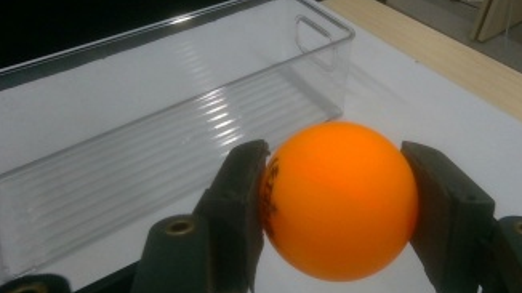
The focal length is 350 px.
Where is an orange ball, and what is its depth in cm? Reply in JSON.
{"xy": [340, 197], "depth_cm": 7.4}
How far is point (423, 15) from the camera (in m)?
1.85
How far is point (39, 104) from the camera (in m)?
0.24
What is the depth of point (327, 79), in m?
0.25
